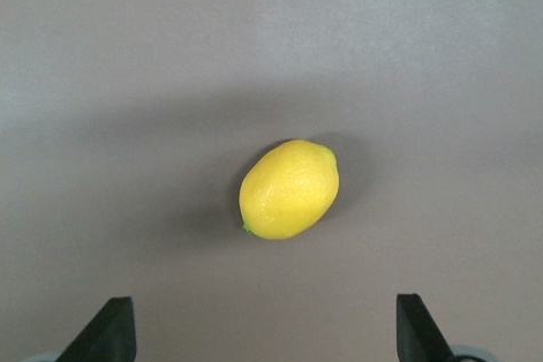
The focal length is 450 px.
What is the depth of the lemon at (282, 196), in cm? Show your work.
Physical size ~ 8.7 cm
Edge pixels: (251, 232), (326, 148)
Size in the image = sqrt((326 - 251)**2 + (232 - 148)**2) = 113 px
Depth = focal length * physical size / size in the image = 450 * 8.7 / 113 = 34.6 cm
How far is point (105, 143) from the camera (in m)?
0.378
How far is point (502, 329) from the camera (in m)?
0.400
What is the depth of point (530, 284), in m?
0.392
